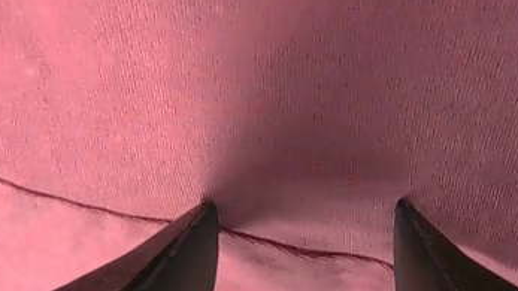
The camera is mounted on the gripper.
how far r the fingers from the cloth at pixel (303, 11)
A: 4 centimeters
B: 10 centimeters
C: 6 centimeters
D: 16 centimeters

C

